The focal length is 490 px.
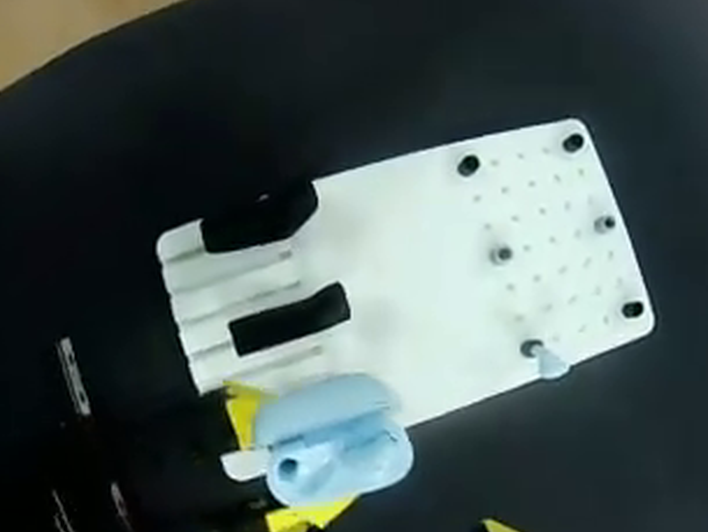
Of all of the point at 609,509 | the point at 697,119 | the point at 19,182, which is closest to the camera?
the point at 609,509

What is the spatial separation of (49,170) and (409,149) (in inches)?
10.00

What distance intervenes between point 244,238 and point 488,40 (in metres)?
0.227

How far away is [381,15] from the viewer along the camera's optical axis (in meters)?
0.330

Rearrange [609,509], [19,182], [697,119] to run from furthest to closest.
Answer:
[697,119], [19,182], [609,509]

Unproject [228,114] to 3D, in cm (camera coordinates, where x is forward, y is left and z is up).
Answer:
(31.2, 8.5, 10.3)

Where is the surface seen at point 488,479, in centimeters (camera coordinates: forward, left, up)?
(27.8, -8.3, -13.3)

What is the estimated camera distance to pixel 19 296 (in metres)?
0.287

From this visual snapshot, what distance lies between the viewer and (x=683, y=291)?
0.998 feet

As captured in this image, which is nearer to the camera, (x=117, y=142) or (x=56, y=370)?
(x=56, y=370)

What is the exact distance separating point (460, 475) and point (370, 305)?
119mm

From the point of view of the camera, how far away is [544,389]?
11.35 inches

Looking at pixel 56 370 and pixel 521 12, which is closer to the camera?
pixel 56 370

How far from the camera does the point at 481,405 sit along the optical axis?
0.285 metres

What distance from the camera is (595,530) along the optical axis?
273 millimetres

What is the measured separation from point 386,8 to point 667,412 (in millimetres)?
360

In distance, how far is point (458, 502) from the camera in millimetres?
275

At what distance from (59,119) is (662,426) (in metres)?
0.496

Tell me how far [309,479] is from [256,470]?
133 millimetres

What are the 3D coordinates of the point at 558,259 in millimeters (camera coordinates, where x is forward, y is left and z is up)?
(296, -129, 7)

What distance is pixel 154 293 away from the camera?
0.952 ft

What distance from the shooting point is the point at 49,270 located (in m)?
0.290
